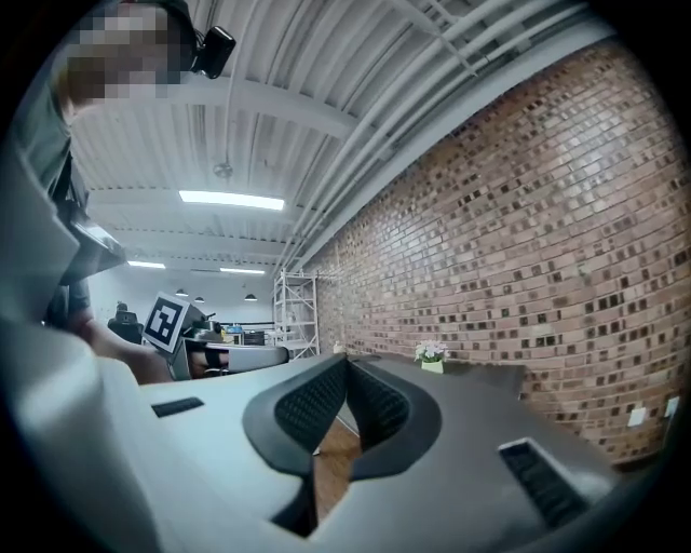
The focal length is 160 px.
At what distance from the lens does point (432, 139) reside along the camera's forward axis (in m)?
1.029

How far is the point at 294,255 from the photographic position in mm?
3583

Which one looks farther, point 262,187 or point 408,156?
point 262,187

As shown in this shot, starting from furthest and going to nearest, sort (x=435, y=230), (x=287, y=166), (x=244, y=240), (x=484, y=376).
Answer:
(x=244, y=240) → (x=287, y=166) → (x=435, y=230) → (x=484, y=376)

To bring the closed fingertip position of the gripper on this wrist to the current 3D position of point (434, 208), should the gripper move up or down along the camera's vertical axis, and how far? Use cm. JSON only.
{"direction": "up", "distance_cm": 51.6}

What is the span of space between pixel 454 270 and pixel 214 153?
2628 mm

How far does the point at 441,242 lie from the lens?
1022 millimetres

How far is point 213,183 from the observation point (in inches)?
67.58

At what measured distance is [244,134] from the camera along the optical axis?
122.8 centimetres

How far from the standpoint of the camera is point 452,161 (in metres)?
0.911

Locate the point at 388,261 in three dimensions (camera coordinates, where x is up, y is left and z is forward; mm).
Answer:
(93, -385, 1459)

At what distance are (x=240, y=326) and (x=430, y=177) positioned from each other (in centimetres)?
466.5

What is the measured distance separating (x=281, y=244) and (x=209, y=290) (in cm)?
237.1

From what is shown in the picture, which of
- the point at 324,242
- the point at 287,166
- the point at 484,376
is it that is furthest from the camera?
the point at 324,242

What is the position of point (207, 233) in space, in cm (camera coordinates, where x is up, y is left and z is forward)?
(83.6, 301.7, 288.9)

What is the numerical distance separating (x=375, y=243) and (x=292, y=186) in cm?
149.6

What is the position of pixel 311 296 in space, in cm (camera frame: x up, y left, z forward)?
(-45.4, 64.2, 297.4)

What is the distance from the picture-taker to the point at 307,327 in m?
3.086

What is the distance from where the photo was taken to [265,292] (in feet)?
13.890

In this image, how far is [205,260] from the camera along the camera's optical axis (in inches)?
141.89

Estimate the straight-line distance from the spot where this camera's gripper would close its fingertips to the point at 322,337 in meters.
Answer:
2.719

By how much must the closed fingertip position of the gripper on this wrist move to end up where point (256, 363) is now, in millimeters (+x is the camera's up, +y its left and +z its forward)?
(-52, 96, 52)

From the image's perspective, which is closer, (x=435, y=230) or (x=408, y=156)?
(x=435, y=230)

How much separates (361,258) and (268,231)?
2414mm

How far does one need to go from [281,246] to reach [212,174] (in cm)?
230.9

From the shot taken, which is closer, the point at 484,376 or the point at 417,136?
the point at 484,376

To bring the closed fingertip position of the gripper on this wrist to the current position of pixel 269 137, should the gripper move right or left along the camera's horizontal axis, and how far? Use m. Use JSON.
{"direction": "left", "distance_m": 0.805}
